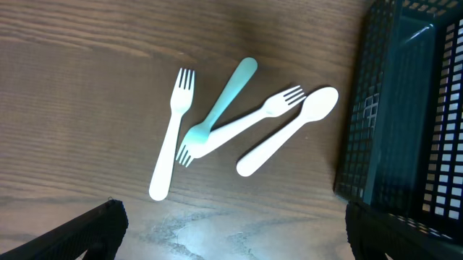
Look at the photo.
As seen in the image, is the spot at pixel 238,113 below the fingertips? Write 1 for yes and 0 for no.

0.

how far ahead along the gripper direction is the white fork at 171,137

0.185 m.

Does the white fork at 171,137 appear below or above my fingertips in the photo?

Above.

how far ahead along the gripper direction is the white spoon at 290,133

0.193 m.

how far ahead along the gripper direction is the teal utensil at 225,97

0.214 m.

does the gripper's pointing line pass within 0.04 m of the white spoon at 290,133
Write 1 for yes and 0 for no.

0

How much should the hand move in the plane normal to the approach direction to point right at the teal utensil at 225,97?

0.009 m to the left, then 0.022 m down.

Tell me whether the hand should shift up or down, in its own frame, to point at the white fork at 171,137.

Down.

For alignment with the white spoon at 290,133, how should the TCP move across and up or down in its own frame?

0.073 m to the right, then 0.062 m down.

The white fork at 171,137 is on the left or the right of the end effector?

Left.

